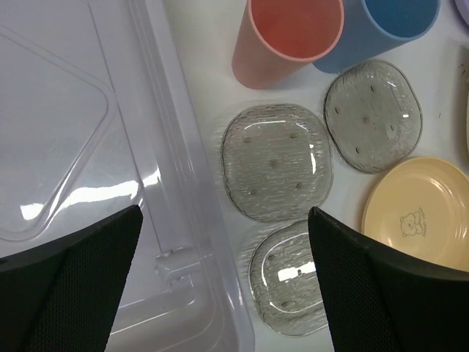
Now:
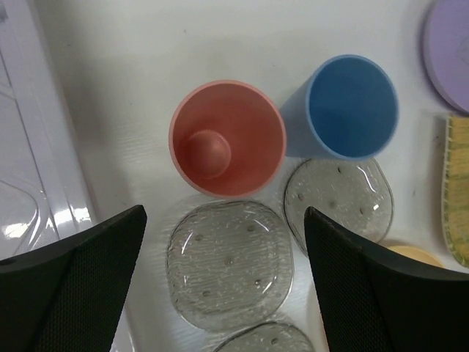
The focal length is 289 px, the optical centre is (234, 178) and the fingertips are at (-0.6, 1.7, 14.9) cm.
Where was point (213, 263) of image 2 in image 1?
[260, 165]
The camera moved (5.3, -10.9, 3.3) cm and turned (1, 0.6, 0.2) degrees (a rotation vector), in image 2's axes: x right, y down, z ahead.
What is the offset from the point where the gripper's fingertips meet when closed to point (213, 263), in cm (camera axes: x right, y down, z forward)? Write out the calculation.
Match in image 1: (260, 165)
Lens distortion: small
With the camera's turn undone = (260, 165) rotated by (-1, -0.6, -0.2) degrees = (257, 170)
Shift in y = 170 - 263 = -93 px
Pixels from centre = 170 - 178 = -8 px
Depth = (focal length * move down - pixels from centre * move ahead) / shift = (289 * (-10.9) - (-8) * 3.3) / (-93) = (-3150.1 - (-26.4)) / (-93) = -3123.7 / (-93) = 33.6 cm
Right of the camera = (x - centre x) * depth / focal length = (213 - 234) * 33.6 / 289 = -2.4 cm
Down from the camera = (y - centre y) * depth / focal length = (263 - 178) * 33.6 / 289 = 9.9 cm
From the fingertips = (right, down, depth) - fingertips = (-2.4, 9.9, 33.6) - (-0.6, 1.7, 14.9) = (-1.8, 8.2, 18.7) cm
If I closed now, would that point be between the fingertips? no
